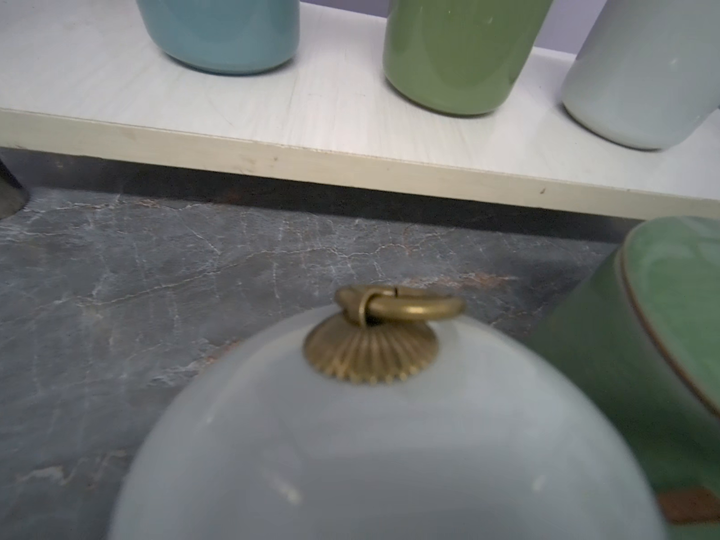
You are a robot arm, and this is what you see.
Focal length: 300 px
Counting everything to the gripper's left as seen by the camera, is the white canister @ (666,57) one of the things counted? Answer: No
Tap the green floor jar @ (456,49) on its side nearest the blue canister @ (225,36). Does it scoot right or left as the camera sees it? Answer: Right
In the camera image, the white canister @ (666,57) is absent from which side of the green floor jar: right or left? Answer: Left
